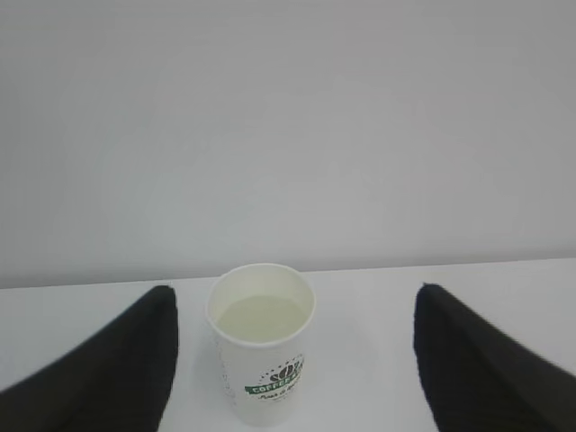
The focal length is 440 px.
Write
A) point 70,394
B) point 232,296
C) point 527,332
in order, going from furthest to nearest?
point 527,332 > point 232,296 > point 70,394

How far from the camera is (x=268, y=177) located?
0.499m

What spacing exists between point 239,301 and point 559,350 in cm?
33.0

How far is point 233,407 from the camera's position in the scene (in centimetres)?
37.9

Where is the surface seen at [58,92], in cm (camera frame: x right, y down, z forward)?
(-21.5, -10.2, 41.8)

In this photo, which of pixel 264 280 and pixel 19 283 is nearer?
pixel 264 280

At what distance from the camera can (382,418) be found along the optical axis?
384mm

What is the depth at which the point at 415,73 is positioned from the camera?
0.443 m

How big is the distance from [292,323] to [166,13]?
284 millimetres

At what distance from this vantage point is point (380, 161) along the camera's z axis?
0.502m

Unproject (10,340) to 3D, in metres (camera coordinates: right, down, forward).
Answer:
(-0.283, 0.142, 0.455)

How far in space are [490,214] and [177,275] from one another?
406mm

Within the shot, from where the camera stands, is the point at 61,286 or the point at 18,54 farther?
the point at 61,286

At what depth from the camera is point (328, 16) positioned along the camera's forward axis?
40.3 cm

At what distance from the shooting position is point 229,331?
1.127 ft

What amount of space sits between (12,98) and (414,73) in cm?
38.5

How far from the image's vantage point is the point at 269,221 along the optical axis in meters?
0.537

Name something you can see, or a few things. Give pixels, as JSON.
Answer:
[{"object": "paper cup", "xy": [262, 342]}]
